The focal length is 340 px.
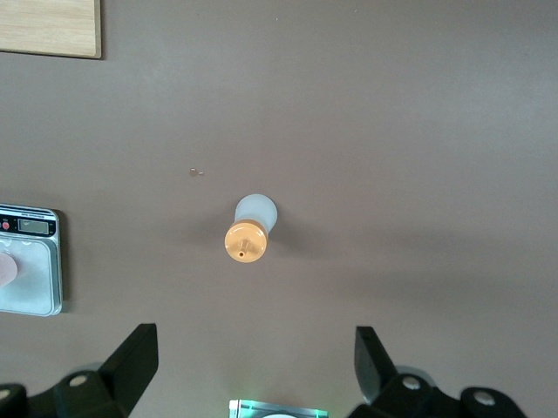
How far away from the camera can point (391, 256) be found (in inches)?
22.95

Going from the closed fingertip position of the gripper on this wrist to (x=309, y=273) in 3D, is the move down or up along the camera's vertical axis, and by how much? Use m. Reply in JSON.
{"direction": "down", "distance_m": 0.051}

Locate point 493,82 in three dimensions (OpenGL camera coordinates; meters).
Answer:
(0.325, 0.197, -0.513)

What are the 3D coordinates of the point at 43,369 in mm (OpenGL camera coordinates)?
(-484, -324, -680)

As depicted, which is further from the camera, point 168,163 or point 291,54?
point 168,163

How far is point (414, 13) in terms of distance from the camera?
19.70 inches

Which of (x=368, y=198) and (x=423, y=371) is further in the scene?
(x=423, y=371)

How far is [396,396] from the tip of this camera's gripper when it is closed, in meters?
0.079

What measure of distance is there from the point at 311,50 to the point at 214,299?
1.498 ft

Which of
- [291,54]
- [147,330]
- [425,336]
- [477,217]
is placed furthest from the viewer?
[425,336]

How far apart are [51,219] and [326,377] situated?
58.1cm

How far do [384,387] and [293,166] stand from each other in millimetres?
472

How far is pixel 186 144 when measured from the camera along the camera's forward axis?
56.4 centimetres

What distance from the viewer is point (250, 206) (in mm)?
514

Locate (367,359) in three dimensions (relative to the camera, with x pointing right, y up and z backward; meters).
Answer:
(0.032, -0.056, -0.126)

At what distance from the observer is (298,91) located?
534 mm

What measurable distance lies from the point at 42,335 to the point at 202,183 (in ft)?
1.507

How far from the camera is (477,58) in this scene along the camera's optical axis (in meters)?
0.508

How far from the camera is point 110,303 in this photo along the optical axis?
0.638 metres

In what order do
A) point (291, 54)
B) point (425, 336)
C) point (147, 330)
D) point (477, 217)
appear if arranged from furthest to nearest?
point (425, 336) > point (477, 217) > point (291, 54) > point (147, 330)

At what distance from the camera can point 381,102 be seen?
1.738 feet

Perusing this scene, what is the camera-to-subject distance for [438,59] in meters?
0.512

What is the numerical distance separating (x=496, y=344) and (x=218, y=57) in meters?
0.694

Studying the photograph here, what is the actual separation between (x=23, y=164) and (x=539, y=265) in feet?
2.993

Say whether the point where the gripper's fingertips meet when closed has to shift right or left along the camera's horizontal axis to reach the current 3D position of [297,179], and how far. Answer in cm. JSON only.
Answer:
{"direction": "right", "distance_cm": 3.8}

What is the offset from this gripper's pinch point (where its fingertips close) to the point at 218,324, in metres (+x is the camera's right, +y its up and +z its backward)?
(-0.107, -0.155, -0.470)

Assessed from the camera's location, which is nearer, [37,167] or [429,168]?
[429,168]
